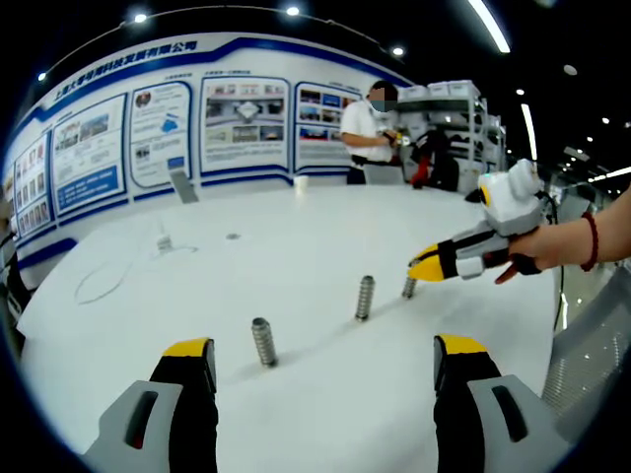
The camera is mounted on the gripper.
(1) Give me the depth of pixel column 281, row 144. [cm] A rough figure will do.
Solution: About 208 cm.
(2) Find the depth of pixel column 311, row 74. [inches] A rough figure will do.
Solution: About 74 in.
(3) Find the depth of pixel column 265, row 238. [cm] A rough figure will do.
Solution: About 46 cm.
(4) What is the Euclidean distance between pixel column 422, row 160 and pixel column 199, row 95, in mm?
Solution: About 2490 mm.
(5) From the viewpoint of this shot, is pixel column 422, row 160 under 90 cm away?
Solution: No.
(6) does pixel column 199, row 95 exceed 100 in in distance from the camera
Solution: No.
